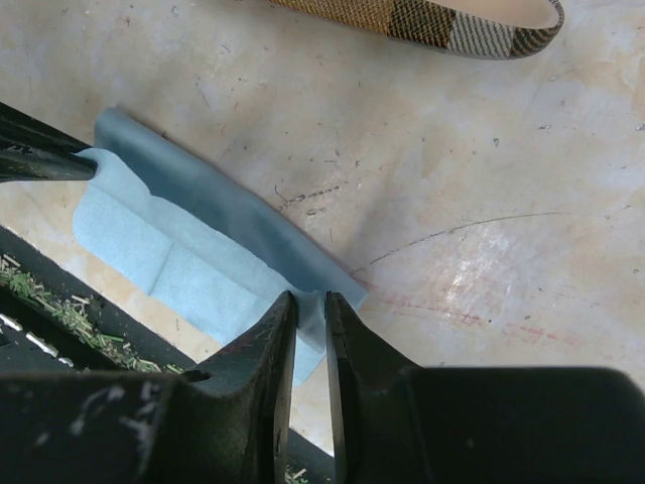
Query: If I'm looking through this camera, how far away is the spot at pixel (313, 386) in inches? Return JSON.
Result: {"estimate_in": 7.2}
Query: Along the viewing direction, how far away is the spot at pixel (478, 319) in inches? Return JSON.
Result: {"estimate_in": 6.4}
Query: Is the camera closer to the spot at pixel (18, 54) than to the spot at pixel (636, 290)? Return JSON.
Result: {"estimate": false}
